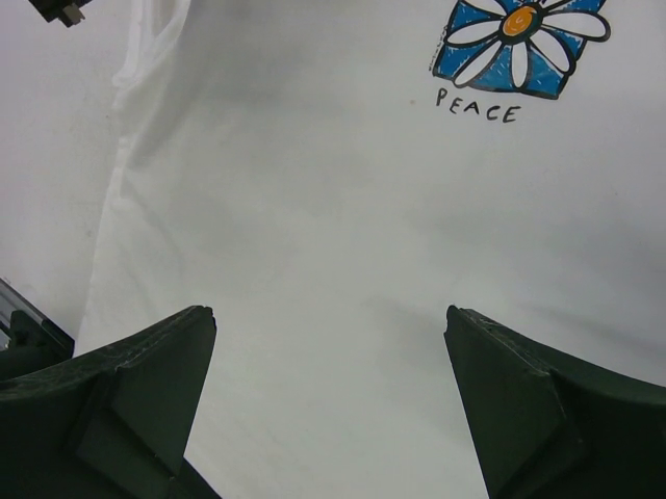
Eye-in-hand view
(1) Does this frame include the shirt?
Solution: yes
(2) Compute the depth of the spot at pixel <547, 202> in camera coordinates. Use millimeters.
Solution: 215
